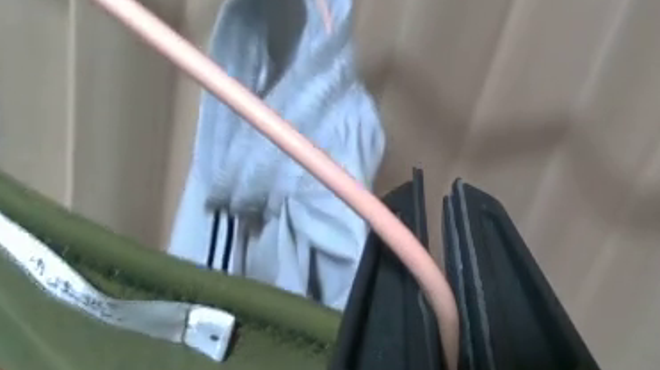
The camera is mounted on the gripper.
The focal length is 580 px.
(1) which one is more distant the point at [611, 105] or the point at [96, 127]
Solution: point at [96, 127]
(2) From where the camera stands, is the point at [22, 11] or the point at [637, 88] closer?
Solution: point at [637, 88]
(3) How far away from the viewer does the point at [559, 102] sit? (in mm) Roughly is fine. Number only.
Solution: 641
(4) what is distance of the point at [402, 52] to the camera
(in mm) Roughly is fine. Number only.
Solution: 685
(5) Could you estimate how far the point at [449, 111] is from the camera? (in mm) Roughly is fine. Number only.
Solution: 691
